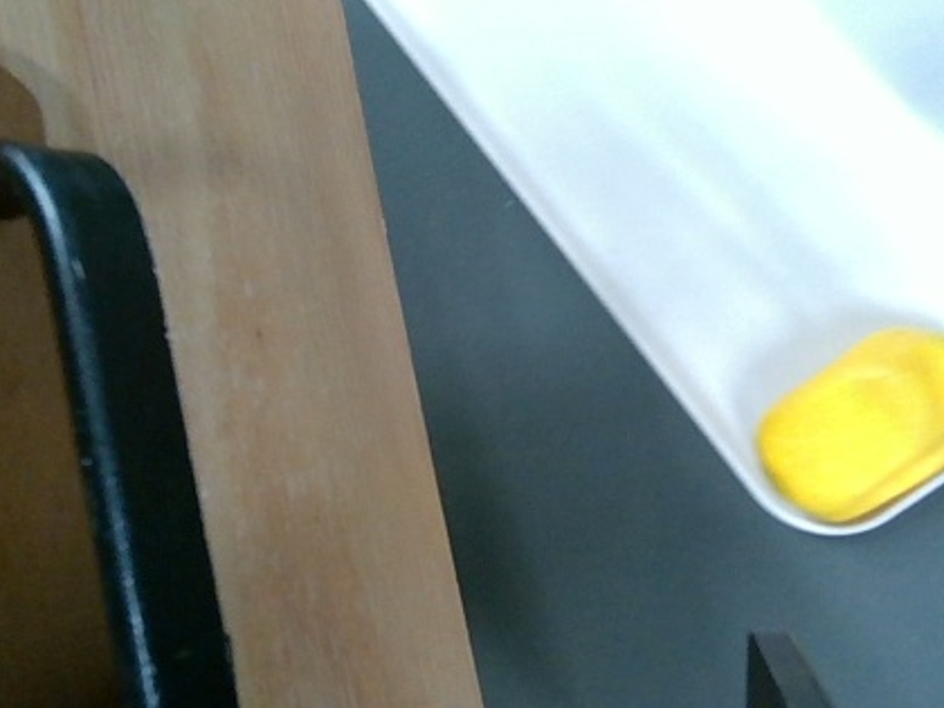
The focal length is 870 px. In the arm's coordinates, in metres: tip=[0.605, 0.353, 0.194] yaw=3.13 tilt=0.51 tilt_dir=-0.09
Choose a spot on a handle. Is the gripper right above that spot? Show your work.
Handle: pixel (126, 488)
Spot straight below the gripper: (761, 456)
Offset right in the image ~ -0.015 m
Offset up in the image ~ 0.041 m, after correcting for the viewing angle (in raw pixels, the point is below the landing spot)
Image right, in the arm's axes = (cos(yaw), sin(yaw)) = (cos(3.13), sin(3.13)) = (-1.000, 0.012)
Image up, in the arm's axes = (-sin(yaw), cos(yaw)) = (-0.012, -1.000)
Move = offset right * image right + offset up * image up = -0.015 * (-1.000, 0.012) + 0.041 * (-0.012, -1.000) = (0.015, -0.041) m
New position = tip + move = (0.605, 0.353) + (0.015, -0.041) = (0.620, 0.312) m
Distance to move = sqrt(0.015**2 + (-0.041)**2) = 0.044 m
Lined up (within 0.02 m)? 0.044 >= 0.02, so no
